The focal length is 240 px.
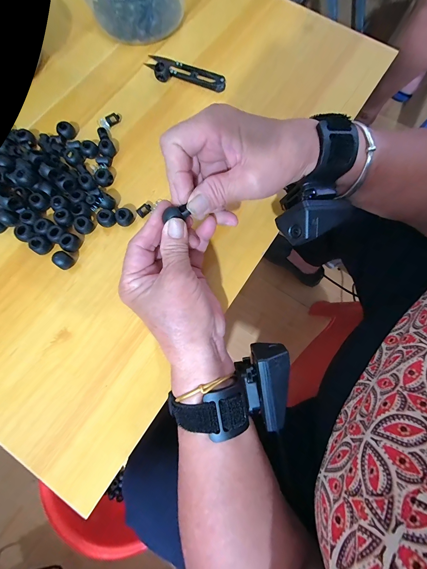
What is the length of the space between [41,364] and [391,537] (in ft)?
0.847

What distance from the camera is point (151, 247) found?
191mm

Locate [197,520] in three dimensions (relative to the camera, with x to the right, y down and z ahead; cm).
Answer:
(-1.1, 16.2, 16.6)

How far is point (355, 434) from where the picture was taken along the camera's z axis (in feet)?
0.530

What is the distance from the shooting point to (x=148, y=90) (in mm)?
285

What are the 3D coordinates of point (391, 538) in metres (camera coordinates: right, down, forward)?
(0.082, 0.117, 0.112)

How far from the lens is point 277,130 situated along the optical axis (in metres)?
0.160

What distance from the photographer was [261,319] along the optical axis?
72.2 centimetres

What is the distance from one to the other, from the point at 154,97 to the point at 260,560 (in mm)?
429

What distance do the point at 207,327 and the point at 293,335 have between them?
1.963 feet

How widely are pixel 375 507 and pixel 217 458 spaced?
0.094m

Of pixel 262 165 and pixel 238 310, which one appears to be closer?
pixel 262 165

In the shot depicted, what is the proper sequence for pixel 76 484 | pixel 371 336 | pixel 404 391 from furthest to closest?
1. pixel 371 336
2. pixel 76 484
3. pixel 404 391

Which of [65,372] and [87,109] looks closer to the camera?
[65,372]

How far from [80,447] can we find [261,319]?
0.584 m

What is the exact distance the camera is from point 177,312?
16.4 cm

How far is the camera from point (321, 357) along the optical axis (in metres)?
0.491

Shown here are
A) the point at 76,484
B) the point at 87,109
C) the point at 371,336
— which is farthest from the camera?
the point at 371,336

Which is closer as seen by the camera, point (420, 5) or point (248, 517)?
point (248, 517)

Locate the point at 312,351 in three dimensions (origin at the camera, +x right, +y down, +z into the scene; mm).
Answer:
(204, 138, 498)

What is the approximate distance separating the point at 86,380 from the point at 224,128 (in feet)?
0.732

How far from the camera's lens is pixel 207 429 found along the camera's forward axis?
169 mm

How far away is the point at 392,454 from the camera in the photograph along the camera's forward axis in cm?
13.3
